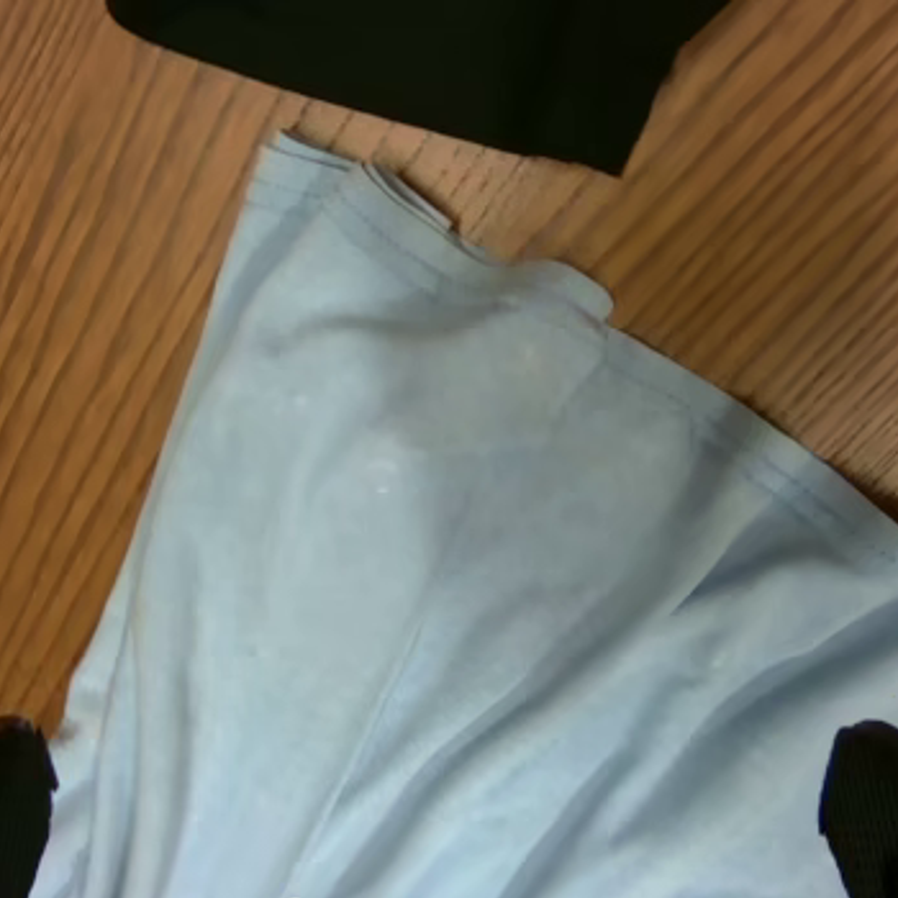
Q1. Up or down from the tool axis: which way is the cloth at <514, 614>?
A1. down

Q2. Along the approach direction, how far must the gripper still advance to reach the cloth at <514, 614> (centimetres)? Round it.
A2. 15

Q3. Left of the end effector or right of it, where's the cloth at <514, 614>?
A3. right

